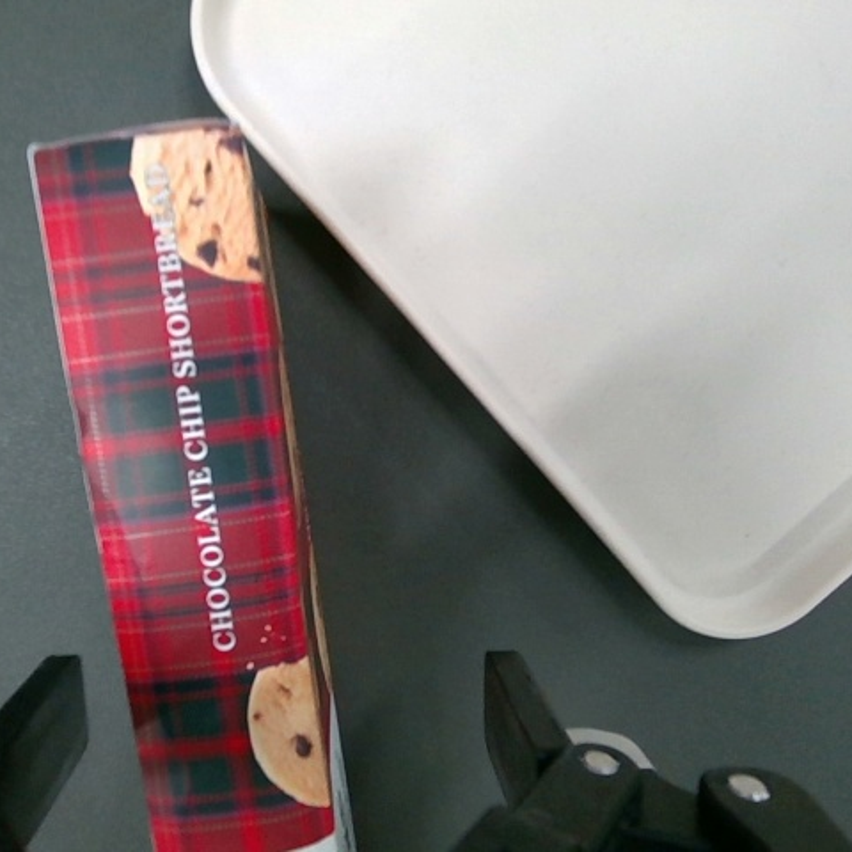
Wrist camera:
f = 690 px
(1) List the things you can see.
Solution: Shortbread box, white tray, dark surface, black gripper fingers
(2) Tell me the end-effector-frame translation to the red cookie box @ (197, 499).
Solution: Left 0.5 inches; up 1.8 inches; back 1.0 inches.
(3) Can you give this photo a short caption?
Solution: A red tartan box of chocolate chip shortbread lies beside a white tray on a dark surface.
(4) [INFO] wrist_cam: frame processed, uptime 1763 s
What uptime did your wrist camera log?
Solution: 1763 s
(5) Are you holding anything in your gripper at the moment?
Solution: No, my gripper is open and doesn't appear to be gripping anything.
